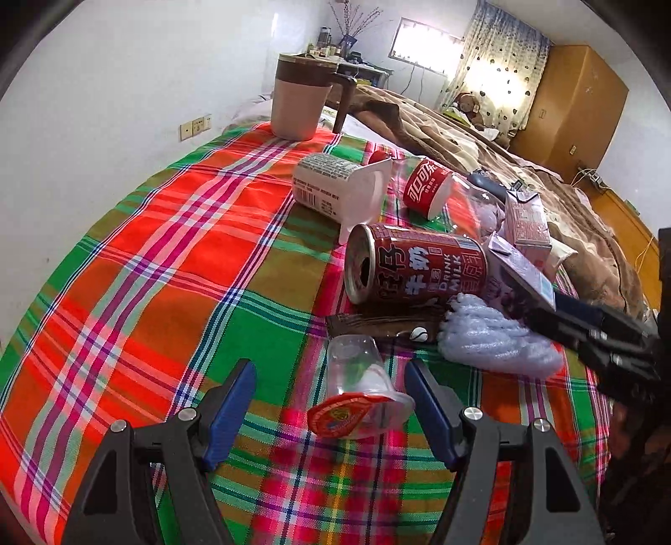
Question: What's the z-distance of the surface at (173, 348) from the camera? No need to be exact.
Answer: The picture puts the surface at (173, 348) at a depth of 5 inches.

Question: Check: the surface at (185, 367) nearer than 9 inches to camera?
Answer: yes

Question: Give the depth of the surface at (297, 88) relative to the camera. No need to be exact.
Answer: The surface at (297, 88) sits 10 inches from the camera.

